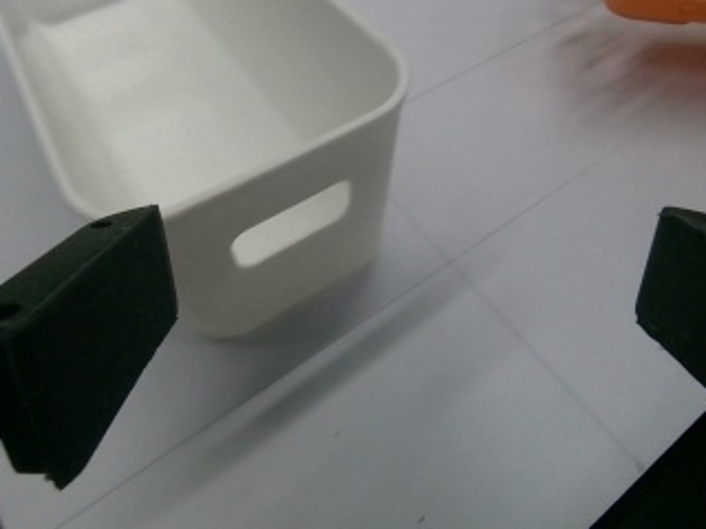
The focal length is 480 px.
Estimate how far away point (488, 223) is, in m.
0.225
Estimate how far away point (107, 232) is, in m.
0.076
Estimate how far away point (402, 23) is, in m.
0.299
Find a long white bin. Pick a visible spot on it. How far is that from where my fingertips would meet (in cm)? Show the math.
Where the fingertips would meet: at (396, 244), depth ≈ 10.8 cm
Long white bin: at (215, 104), depth ≈ 25.9 cm
Forward = object depth - fingertip depth = 25.9 - 10.8 = 15.1 cm
Right of the fingertips ≈ -9.1 cm
Down from the fingertips ≈ -8.2 cm
Straight-line distance = √(forward² + right² + down²) = √(15.1² + (-9.1)² + (-8.2)²) = 19.4 cm
